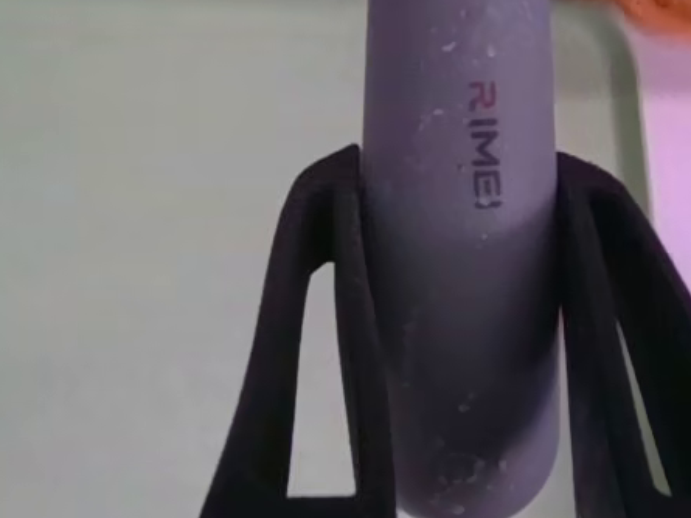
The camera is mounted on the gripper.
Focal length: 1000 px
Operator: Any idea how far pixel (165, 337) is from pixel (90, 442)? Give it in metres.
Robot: 0.041
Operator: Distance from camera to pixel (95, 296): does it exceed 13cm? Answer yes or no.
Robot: Yes.
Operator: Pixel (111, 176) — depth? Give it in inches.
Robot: 13.0
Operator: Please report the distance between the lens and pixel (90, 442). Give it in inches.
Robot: 12.8
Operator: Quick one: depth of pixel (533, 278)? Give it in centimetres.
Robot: 11.9
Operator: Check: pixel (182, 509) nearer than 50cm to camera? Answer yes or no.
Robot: Yes.
